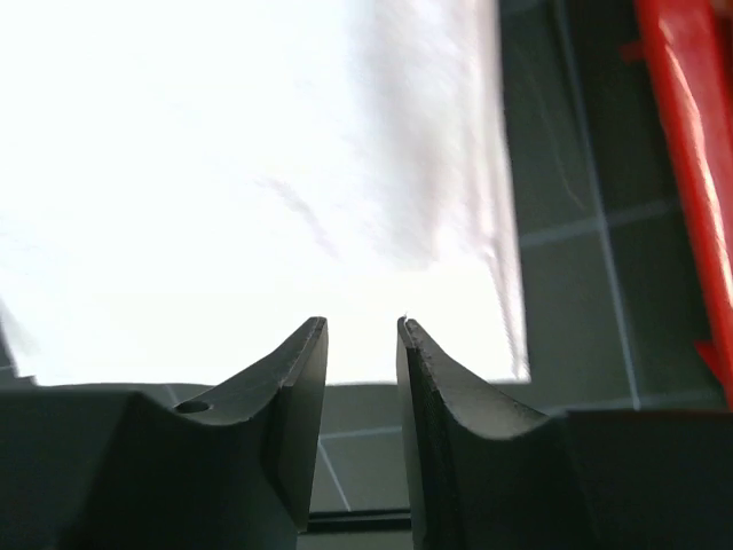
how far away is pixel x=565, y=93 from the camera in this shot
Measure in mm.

208

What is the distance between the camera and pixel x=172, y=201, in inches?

11.3

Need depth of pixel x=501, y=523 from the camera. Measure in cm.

4.7

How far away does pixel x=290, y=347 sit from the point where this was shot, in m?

0.111

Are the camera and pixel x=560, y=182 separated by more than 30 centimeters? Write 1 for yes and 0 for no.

0

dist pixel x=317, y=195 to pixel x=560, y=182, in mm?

131

